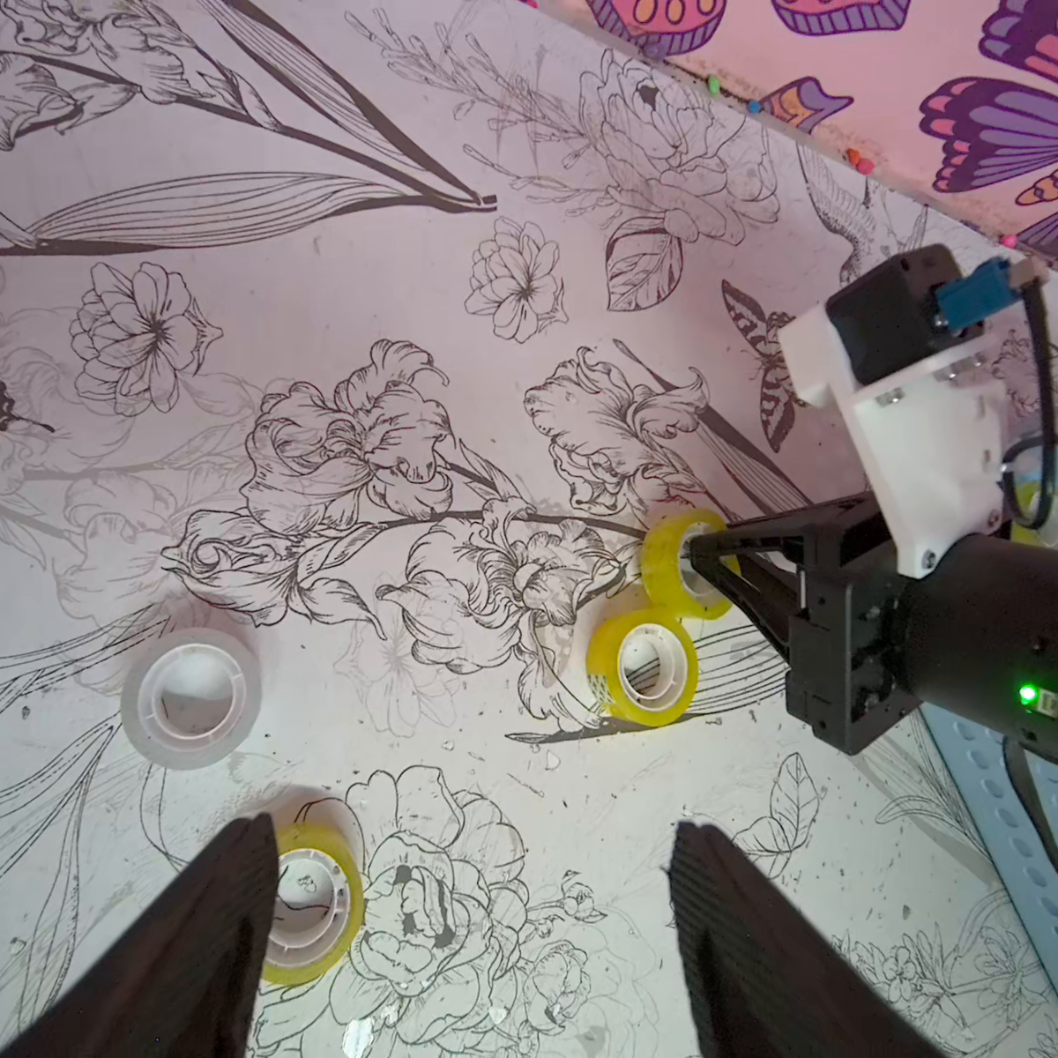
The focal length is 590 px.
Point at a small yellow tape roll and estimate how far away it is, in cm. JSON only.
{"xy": [644, 644], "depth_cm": 28.4}
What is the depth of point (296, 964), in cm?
21.2
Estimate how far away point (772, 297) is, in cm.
35.3
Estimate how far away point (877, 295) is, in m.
0.18
